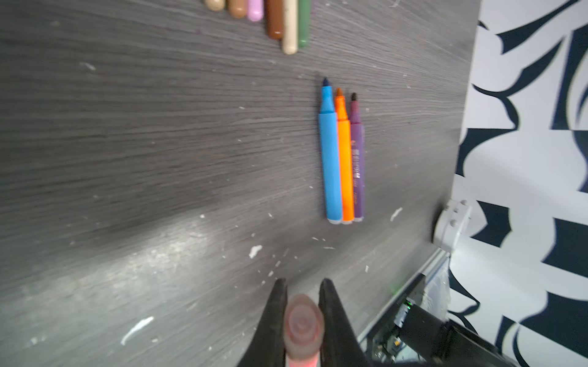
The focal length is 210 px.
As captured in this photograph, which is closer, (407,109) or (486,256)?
(407,109)

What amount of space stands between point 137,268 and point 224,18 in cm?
13.9

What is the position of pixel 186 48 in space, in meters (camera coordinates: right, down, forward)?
(-0.061, -0.063, 0.109)

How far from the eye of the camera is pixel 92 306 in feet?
0.334

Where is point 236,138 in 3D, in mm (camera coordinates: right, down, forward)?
(-43, -23, 134)

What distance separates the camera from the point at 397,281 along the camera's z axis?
0.359 m

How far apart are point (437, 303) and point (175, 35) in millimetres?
688

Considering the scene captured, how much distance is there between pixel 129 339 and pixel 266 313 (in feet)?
0.345

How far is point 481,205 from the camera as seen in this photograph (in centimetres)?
51.1

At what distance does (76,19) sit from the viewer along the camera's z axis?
0.084 meters

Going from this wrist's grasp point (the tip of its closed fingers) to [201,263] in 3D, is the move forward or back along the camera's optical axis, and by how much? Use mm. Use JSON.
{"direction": "forward", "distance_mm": 39}

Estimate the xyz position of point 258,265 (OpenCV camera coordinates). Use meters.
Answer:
(-0.034, 0.067, 0.162)

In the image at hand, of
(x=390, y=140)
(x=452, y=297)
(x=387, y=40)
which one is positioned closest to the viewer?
(x=387, y=40)

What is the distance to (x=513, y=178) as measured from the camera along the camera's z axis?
1.505 ft

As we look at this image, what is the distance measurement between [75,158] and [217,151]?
0.061m

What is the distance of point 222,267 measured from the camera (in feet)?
0.467

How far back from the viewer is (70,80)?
0.280ft

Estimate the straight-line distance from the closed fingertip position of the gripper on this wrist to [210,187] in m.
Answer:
0.079

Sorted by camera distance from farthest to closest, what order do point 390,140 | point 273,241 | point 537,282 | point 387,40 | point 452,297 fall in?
point 452,297
point 537,282
point 390,140
point 387,40
point 273,241

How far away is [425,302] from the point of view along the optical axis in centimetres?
45.8

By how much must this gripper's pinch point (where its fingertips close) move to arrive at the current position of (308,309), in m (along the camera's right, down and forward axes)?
(0.003, -0.007, -0.021)

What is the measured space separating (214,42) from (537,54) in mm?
610

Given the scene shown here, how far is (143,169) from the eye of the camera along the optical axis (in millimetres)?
106

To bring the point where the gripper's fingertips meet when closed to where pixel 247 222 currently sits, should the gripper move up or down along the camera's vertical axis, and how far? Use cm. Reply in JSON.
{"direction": "up", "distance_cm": 1.9}

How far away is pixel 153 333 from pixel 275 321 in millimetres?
108

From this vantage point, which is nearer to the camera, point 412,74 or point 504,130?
point 412,74

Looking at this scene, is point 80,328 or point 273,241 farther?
point 273,241
